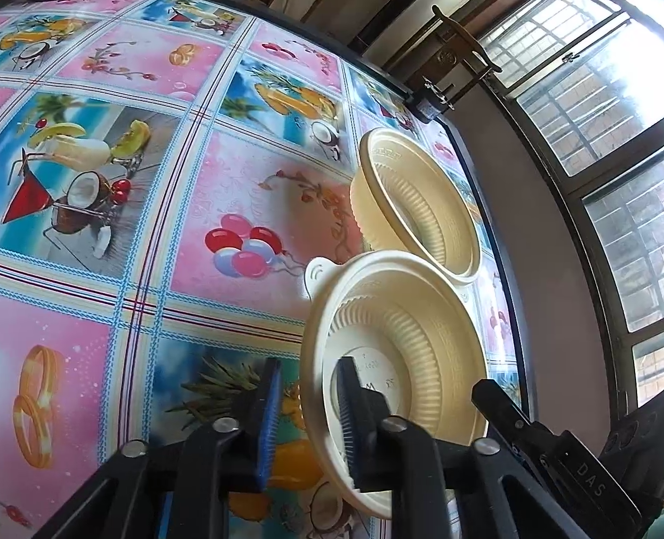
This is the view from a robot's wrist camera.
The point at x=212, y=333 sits 13.5 centimeters from the camera.
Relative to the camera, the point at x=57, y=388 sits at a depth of 8.0 centimeters.
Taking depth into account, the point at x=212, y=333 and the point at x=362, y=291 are 7.9 centimeters apart.
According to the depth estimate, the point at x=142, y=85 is 16.5 centimeters from the camera.
